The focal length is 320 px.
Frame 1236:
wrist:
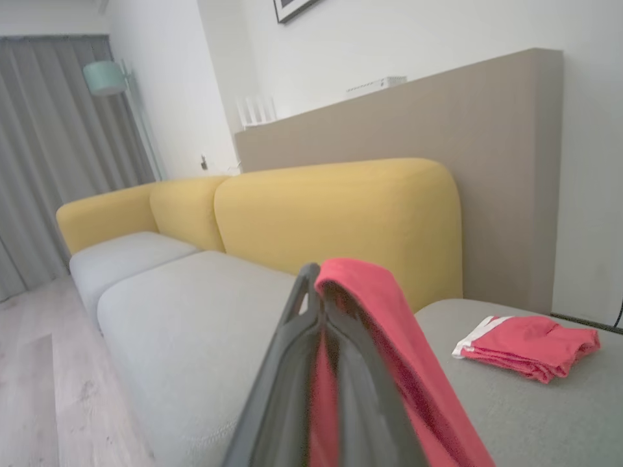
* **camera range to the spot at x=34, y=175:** 285.4 centimetres
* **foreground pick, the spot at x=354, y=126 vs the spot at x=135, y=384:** the spot at x=135, y=384
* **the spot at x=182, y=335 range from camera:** 81.9 centimetres
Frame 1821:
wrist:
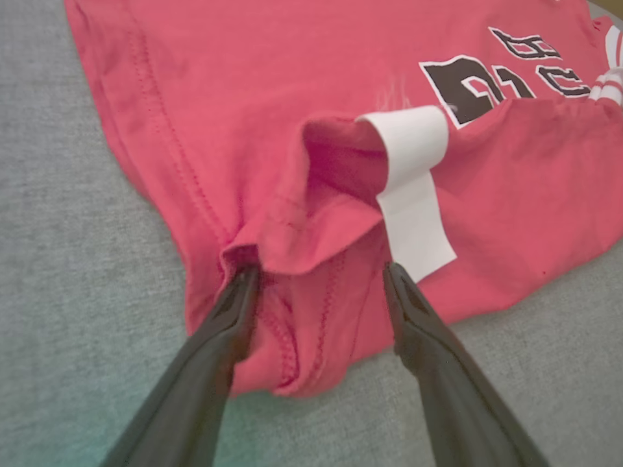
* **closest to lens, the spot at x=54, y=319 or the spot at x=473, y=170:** the spot at x=54, y=319
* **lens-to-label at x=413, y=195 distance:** 10.4 centimetres
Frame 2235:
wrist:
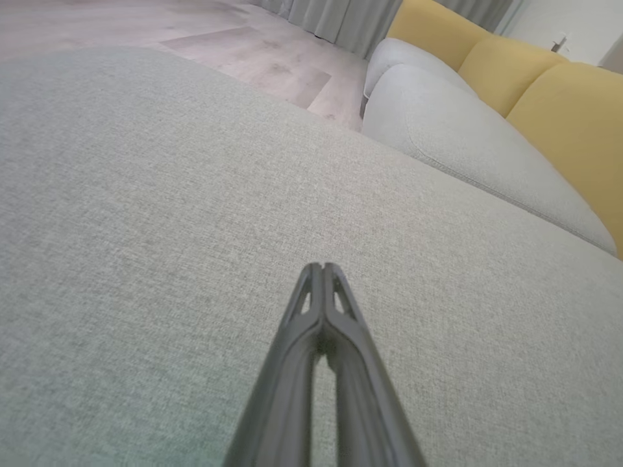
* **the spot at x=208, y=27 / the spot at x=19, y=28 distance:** 110.7 centimetres
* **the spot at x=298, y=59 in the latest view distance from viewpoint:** 222.3 centimetres
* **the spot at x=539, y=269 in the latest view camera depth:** 27.9 centimetres
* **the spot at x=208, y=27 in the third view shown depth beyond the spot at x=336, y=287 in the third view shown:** 188.7 centimetres
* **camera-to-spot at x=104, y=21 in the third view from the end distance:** 314.3 centimetres
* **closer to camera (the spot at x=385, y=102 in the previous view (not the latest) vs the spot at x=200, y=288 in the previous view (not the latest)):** the spot at x=200, y=288 in the previous view (not the latest)
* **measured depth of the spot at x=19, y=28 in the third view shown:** 110.3 centimetres
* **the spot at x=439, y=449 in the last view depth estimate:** 13.8 centimetres
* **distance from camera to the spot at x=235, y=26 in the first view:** 187.4 centimetres
